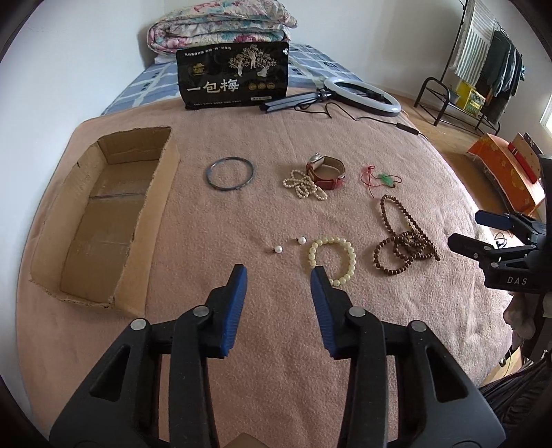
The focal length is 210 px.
**Find the distance between pixel column 318, row 130 and the camera. Answer in millimeters.**
396 millimetres

**Pixel column 438, row 238 to pixel column 447, row 290, how far? Answer in millimeters.**
89 millimetres

**Find the depth of pixel column 245, row 395. Answer in millimeters.**
148 millimetres

**Need depth of pixel column 447, row 290 from the camera. Answer in millimeters.**
219 millimetres

**Depth of pixel column 127, row 99 from the viewer? Answer in millimeters.**
506 millimetres

**In terms of distance to the camera, which is greater: pixel column 436, row 329 or pixel column 438, row 238?**
Pixel column 438, row 238

**From the viewpoint of this shot, is pixel column 140, row 96 under 900 millimetres away? Reply YES or NO.**
YES

